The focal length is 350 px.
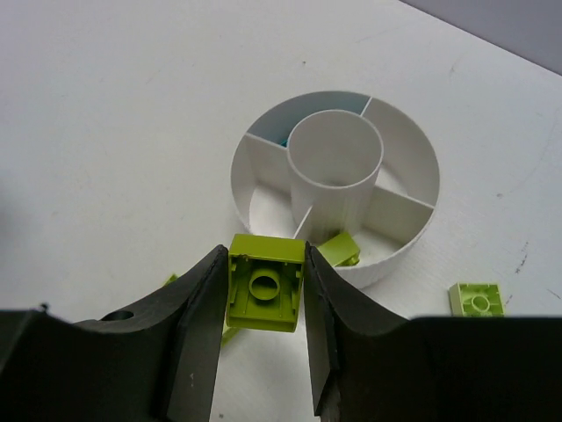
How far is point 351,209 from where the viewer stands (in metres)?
0.24

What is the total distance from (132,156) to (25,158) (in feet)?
0.43

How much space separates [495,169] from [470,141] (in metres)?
0.04

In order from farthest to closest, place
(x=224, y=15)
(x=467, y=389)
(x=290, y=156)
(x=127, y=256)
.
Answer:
(x=224, y=15) → (x=127, y=256) → (x=290, y=156) → (x=467, y=389)

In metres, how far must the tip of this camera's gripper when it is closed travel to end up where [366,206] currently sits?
0.13

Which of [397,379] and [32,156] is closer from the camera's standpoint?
[397,379]

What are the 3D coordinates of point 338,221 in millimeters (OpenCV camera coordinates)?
(41, 4, 248)

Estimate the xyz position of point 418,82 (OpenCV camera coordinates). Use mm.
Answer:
(158, -154, 393)

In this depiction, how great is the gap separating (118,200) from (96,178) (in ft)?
0.14

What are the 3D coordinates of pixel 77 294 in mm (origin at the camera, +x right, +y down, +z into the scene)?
(-189, 73, 316)

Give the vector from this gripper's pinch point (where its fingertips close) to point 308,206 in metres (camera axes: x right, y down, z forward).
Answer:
(0.025, -0.023, 0.085)

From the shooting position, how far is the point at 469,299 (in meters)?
0.27

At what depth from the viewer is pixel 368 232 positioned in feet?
0.97

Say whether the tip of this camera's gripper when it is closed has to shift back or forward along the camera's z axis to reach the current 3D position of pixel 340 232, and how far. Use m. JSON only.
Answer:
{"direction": "forward", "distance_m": 0.117}

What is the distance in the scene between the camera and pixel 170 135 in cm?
39.0

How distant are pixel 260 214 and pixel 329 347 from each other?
0.803ft

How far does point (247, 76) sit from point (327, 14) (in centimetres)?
14.9

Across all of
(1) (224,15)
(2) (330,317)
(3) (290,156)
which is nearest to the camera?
(2) (330,317)

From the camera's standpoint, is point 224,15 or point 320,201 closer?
point 320,201

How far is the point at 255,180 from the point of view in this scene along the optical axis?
30.7 cm

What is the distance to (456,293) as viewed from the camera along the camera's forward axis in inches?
10.83

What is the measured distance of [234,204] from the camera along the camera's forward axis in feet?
0.77

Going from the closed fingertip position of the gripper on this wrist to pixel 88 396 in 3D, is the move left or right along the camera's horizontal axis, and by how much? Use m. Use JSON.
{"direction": "left", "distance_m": 0.020}

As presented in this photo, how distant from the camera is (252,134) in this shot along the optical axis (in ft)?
0.85

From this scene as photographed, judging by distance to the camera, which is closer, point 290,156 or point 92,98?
point 290,156

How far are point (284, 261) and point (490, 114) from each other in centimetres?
34.3

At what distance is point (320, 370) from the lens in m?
0.09
